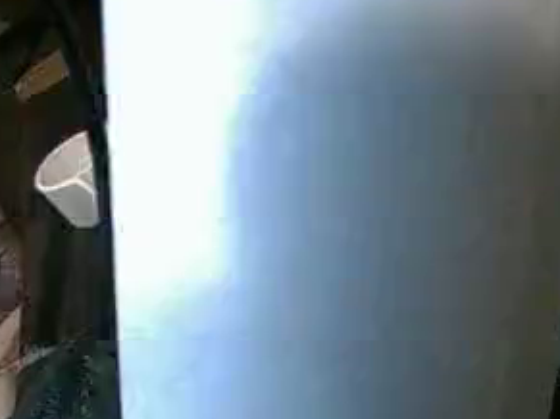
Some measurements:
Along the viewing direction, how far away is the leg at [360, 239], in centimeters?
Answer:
6.0 centimeters.
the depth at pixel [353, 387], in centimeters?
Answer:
6.3 centimeters.
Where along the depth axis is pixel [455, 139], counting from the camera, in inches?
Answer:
2.3 inches.
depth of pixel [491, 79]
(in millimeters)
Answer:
58 millimeters.
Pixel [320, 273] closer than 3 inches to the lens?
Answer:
Yep.
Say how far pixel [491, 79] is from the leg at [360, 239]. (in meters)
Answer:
0.015 meters.
